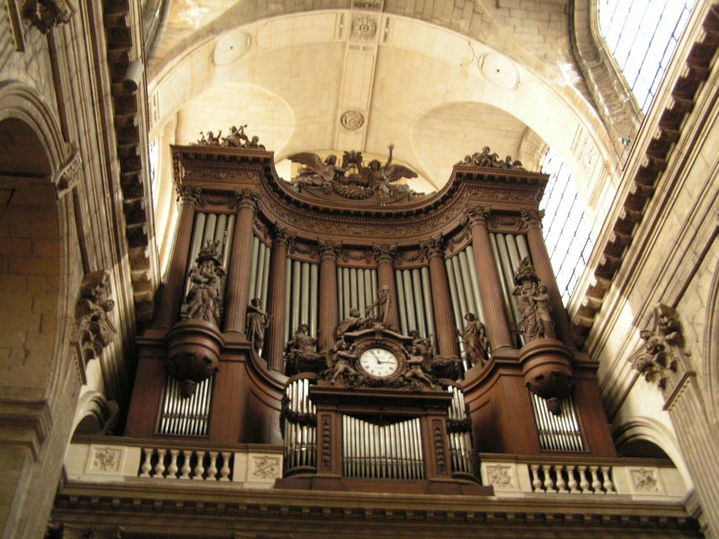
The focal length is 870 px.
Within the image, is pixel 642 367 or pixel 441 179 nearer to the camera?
pixel 642 367

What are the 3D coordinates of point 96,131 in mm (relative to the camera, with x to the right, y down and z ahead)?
(-3182, -1668, 10570)

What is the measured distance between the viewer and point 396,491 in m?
10.5

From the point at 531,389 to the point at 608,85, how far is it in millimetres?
7489

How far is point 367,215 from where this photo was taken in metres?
17.2

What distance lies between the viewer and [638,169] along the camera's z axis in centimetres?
1191

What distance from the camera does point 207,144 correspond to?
16625 millimetres

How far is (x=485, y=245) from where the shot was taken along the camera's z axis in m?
15.3

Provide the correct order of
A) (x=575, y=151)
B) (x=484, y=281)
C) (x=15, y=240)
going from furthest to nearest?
1. (x=575, y=151)
2. (x=484, y=281)
3. (x=15, y=240)

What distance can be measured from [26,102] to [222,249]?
6519mm

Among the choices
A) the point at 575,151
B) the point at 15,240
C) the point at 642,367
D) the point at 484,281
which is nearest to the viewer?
the point at 15,240

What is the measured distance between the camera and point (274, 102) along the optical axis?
68.9 feet

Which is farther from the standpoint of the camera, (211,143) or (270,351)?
(211,143)

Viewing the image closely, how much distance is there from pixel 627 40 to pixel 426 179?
6.41 m

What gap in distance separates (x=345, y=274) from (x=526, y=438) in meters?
5.29

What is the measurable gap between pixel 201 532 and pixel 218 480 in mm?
801

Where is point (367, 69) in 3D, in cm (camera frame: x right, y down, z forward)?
(20, -468, 2041)

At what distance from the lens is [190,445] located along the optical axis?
10742mm

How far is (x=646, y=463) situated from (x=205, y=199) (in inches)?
343

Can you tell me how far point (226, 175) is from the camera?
53.0 ft

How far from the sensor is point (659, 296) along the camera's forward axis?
38.7 ft

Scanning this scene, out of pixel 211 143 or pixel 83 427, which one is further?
pixel 211 143

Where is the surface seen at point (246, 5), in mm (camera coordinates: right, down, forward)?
(-2336, -5464, 18062)
